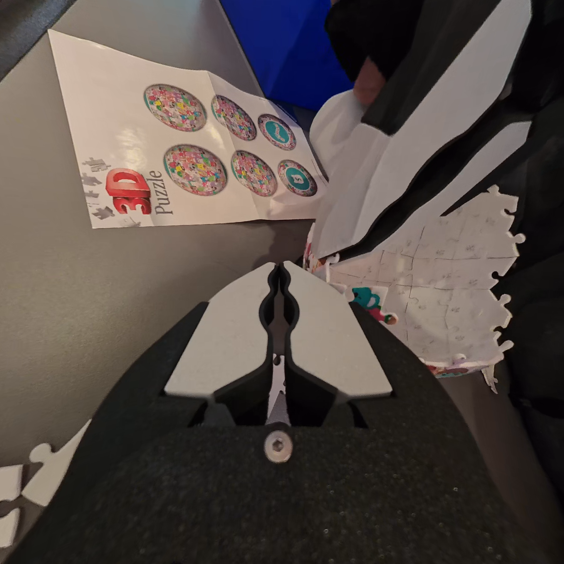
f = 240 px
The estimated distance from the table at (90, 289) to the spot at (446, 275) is 221 mm.
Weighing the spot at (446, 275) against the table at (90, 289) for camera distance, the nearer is the table at (90, 289).
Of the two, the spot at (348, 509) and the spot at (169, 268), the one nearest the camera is the spot at (348, 509).
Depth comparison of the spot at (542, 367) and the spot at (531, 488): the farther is the spot at (542, 367).
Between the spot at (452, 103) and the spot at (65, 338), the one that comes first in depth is the spot at (452, 103).
